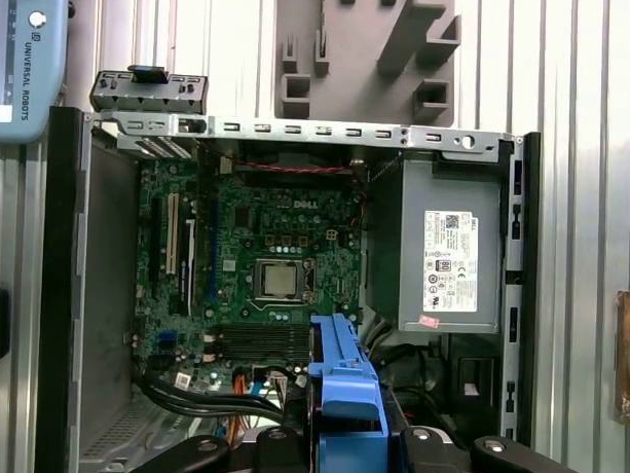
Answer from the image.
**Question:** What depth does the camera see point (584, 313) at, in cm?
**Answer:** Roughly 48.1 centimeters.

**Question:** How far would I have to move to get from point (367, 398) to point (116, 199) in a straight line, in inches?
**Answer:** Roughly 13.8 inches.

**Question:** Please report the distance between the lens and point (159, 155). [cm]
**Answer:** Roughly 41.8 centimeters.

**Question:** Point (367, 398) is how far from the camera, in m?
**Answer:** Roughly 0.118 meters.

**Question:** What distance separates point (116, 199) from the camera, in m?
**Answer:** Roughly 0.390 meters.

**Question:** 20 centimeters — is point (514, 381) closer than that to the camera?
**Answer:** No.

